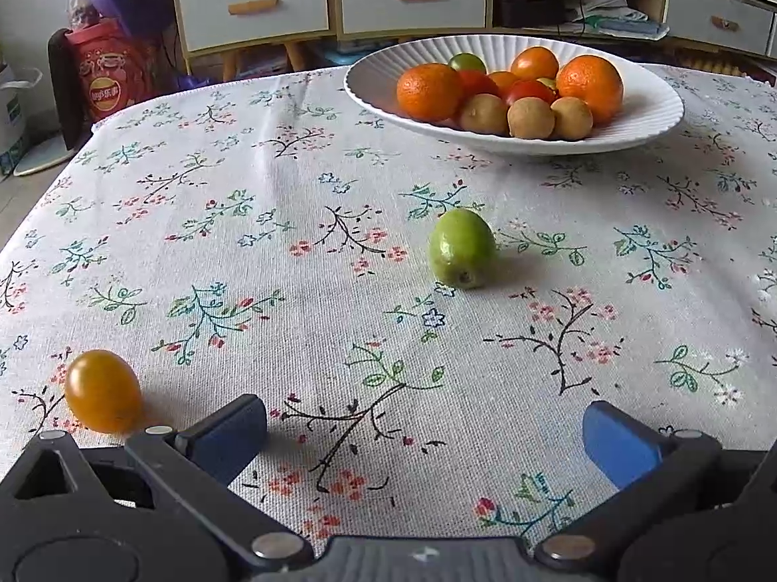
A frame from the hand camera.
<question>Which of the green fruit and the yellow cherry tomato is at the greater distance from the camera? Answer in a sentence.</question>
<answer>Of the green fruit and the yellow cherry tomato, the more distant from the viewpoint is the green fruit.</answer>
<question>Can the hand, opened 0.04 m, get around the green fruit? Write 1 for yes and 0 for no.</question>
<answer>1</answer>
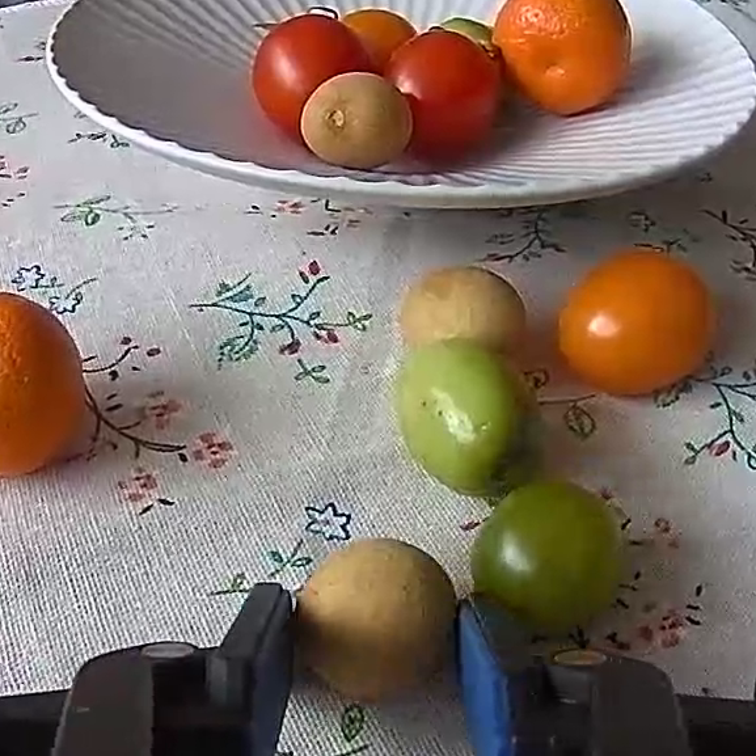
<question>Which of the white ribbed plate and the light green fruit is at the greater distance from the camera? Answer in a sentence.</question>
<answer>Of the white ribbed plate and the light green fruit, the more distant from the viewpoint is the white ribbed plate.</answer>
